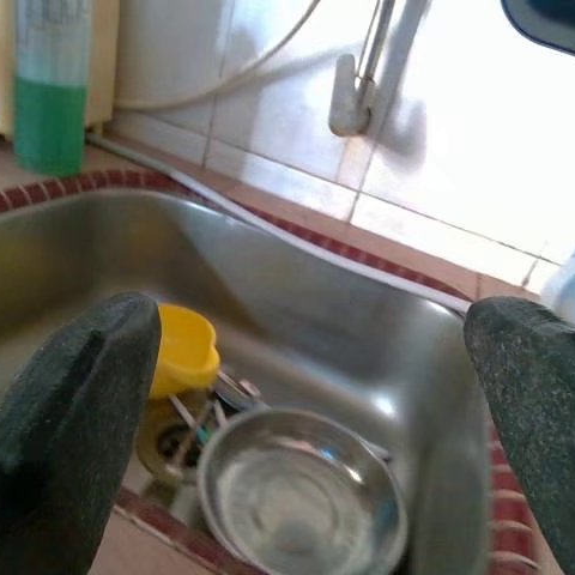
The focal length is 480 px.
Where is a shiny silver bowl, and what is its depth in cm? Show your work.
Pixel: (301, 500)
Endpoints: (199, 491), (399, 491)
Apparent span = 399 − 199 = 200 px
Real span ≈ 16.1 cm
Depth = focal length × real span ÷ apparent span = 480 × 16.1 ÷ 200 = 38.6 cm
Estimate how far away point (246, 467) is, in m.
0.405
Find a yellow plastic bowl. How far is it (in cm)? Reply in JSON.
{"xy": [189, 358], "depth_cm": 43.8}
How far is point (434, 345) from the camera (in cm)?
42.3
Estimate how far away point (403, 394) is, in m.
0.448
